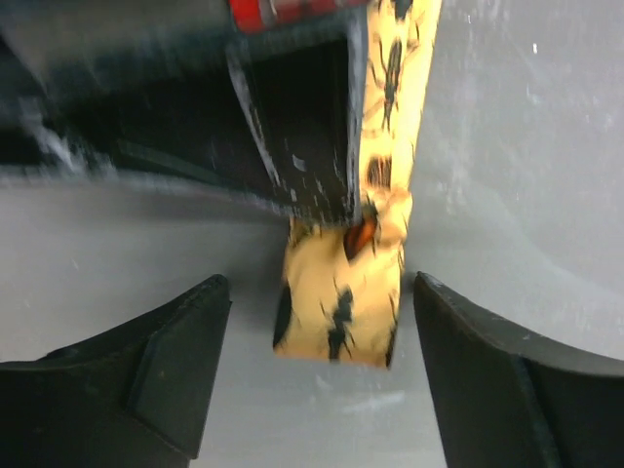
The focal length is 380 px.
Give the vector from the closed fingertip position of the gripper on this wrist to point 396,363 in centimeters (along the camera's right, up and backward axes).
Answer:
(3.3, -3.5, -1.1)

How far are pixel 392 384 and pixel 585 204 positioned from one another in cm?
10.5

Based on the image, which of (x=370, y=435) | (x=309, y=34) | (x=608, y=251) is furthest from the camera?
(x=370, y=435)

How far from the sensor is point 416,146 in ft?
0.457

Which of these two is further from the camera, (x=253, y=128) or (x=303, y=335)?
(x=303, y=335)

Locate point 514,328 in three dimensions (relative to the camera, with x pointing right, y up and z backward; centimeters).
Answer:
(4.8, -2.3, -9.2)

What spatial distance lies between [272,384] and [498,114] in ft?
0.459

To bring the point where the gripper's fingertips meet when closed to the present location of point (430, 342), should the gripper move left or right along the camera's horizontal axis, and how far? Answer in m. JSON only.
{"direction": "right", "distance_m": 0.037}

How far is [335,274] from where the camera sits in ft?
0.386

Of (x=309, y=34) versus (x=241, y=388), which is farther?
(x=241, y=388)

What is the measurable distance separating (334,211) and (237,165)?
3.2cm

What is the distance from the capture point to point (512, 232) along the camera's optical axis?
14.6cm

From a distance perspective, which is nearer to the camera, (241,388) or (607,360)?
(607,360)

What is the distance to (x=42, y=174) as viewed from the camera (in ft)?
0.240

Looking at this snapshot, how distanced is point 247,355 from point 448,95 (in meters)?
0.129

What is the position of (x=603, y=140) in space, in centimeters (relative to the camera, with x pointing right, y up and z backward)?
(10.4, 3.4, -13.7)

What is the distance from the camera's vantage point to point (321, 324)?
0.118 meters

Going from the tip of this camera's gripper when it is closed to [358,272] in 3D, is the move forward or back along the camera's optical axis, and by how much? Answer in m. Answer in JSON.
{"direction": "back", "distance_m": 0.032}

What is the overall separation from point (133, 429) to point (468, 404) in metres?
0.077

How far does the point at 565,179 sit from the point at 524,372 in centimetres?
10.3

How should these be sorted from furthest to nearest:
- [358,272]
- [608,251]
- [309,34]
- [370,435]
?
[370,435], [608,251], [358,272], [309,34]

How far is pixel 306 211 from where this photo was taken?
105 millimetres

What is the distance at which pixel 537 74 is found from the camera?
0.435ft

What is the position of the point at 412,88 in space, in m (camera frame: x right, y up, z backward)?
(0.031, 0.048, -0.124)

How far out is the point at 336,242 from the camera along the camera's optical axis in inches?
4.67

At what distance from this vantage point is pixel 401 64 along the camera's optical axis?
0.120m

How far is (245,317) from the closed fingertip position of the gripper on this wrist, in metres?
0.035
